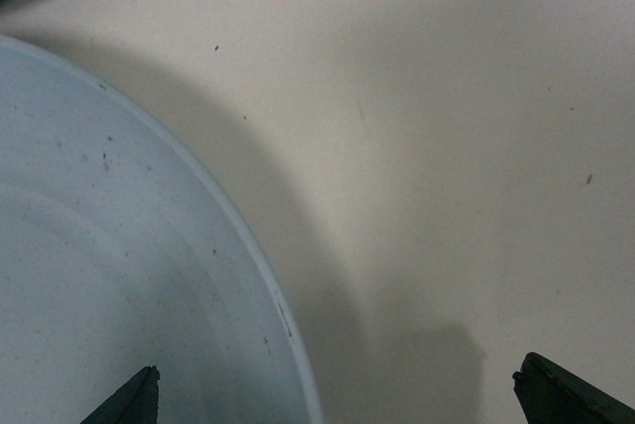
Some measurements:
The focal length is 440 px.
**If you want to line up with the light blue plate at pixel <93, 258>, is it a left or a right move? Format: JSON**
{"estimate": "left"}

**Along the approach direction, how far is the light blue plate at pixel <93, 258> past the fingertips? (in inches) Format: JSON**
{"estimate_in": 0.9}

